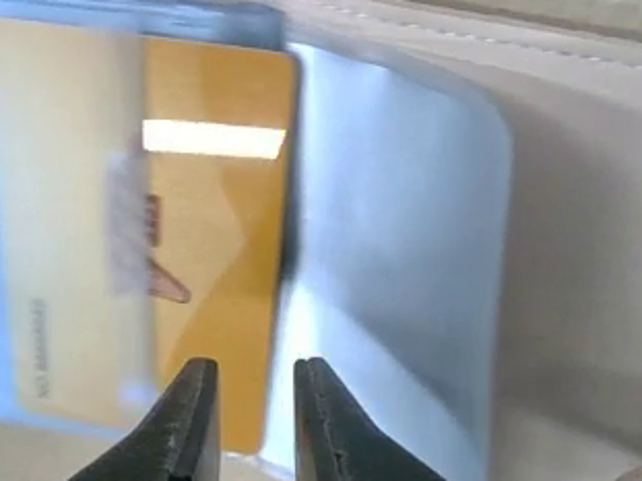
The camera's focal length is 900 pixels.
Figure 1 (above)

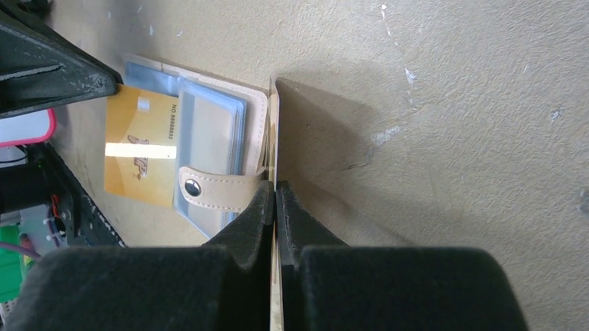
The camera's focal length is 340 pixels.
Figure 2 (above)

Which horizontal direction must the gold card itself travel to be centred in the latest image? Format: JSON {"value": "right"}
